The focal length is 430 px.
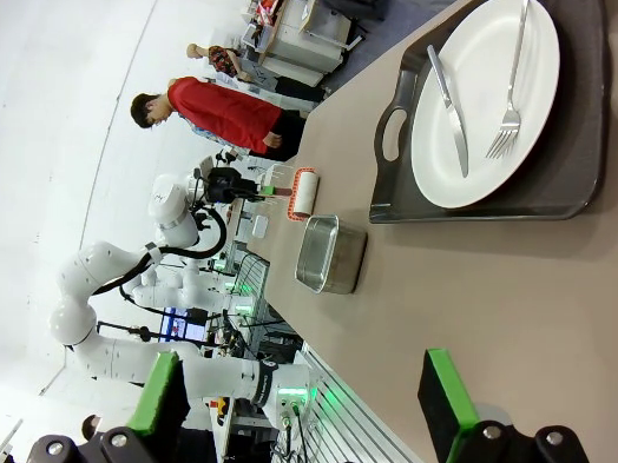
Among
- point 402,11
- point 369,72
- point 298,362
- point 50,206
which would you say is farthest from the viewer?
point 50,206

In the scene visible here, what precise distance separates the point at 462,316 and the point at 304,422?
0.80 metres

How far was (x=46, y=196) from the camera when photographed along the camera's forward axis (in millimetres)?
4367

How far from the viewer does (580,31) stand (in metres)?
0.31

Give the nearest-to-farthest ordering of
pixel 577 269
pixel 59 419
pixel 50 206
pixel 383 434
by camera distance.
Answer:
pixel 577 269 → pixel 383 434 → pixel 59 419 → pixel 50 206

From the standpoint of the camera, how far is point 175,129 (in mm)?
4812

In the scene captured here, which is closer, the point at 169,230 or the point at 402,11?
the point at 169,230

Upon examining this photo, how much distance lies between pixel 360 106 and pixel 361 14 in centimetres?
286.7

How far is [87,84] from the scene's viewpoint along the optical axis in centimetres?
434.5

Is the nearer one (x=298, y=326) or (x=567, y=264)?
(x=567, y=264)

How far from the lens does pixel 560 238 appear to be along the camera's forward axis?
30.9 cm

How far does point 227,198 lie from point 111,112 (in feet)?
13.74

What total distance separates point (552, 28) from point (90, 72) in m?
5.16

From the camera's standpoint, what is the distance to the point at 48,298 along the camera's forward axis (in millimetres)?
4556

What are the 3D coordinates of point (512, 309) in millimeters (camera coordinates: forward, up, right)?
(344, -67, 179)

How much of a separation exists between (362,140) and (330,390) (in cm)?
59.7

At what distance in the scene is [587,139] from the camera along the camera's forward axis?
293 mm

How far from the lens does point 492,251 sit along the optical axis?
0.39 meters

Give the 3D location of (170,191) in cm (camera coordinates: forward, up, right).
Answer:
(105.2, 10.4, -35.2)

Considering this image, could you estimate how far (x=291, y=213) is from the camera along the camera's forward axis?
1018 mm

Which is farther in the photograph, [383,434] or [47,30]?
[47,30]

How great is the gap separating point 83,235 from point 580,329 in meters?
5.20

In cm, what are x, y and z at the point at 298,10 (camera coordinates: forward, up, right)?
(386.9, 220.0, -10.1)
